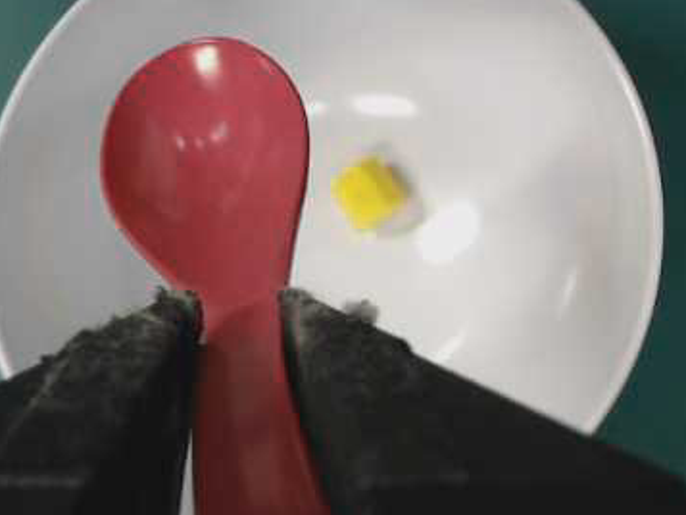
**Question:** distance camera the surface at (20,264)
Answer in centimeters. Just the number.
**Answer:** 28.6

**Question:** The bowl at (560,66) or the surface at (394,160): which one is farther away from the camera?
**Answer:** surface at (394,160)

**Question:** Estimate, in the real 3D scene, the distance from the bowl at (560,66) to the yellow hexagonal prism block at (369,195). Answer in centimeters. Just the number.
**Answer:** 6.2

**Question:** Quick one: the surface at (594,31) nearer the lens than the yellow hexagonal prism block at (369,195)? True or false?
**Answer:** True

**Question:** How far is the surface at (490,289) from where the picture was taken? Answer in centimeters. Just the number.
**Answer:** 31.0

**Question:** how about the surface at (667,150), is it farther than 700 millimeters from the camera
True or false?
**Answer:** False

